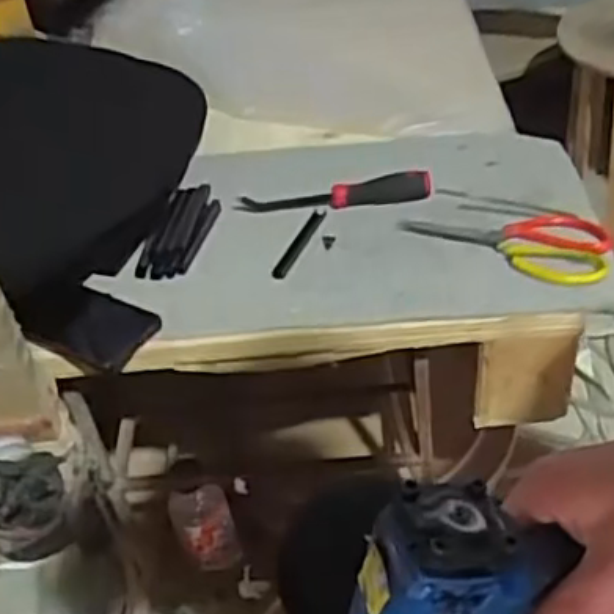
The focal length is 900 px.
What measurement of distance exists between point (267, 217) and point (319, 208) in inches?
2.20

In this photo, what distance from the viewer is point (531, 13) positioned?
5.243ft

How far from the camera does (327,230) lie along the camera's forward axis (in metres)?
0.895

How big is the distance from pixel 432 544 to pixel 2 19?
1171 mm

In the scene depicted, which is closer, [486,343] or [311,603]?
[311,603]

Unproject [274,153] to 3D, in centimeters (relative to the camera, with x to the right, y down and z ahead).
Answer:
(-3.7, -17.4, 102.5)

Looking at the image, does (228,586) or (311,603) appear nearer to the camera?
(311,603)

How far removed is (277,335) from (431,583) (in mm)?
463

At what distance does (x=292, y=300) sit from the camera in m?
0.824

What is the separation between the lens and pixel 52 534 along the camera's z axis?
73.2 cm

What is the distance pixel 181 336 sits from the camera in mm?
800

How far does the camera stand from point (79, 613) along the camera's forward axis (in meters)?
0.719

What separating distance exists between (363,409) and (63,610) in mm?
513

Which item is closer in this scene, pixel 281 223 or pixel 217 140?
pixel 281 223

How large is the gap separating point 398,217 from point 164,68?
18.32 inches

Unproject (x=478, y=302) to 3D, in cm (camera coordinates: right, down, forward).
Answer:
(15.1, -0.4, 79.3)

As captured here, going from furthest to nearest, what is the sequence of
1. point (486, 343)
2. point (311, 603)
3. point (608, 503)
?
point (486, 343)
point (311, 603)
point (608, 503)

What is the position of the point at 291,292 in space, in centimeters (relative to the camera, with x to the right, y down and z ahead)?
(-1.4, -1.3, 83.1)

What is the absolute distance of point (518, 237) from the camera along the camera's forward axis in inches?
33.51

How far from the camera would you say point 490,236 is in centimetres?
86.0

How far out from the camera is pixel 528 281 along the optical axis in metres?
0.808

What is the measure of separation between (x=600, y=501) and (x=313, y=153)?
0.693 meters

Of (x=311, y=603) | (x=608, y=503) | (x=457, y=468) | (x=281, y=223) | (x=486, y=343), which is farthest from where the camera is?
(x=457, y=468)
